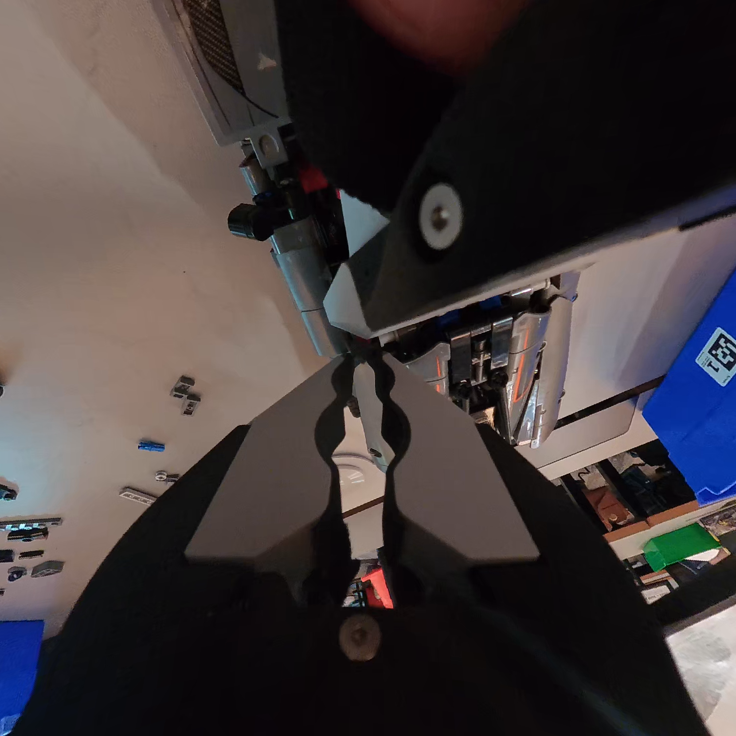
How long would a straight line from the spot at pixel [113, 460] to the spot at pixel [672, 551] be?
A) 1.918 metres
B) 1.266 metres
A
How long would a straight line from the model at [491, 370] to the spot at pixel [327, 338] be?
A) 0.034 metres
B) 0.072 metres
B
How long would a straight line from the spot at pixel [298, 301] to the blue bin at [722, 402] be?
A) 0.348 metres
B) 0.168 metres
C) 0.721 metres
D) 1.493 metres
A
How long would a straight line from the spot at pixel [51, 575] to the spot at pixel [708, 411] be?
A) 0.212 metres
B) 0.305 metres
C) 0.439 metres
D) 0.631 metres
D
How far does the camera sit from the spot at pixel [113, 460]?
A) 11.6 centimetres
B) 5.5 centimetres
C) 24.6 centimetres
C
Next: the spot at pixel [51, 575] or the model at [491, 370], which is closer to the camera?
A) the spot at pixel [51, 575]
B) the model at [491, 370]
B
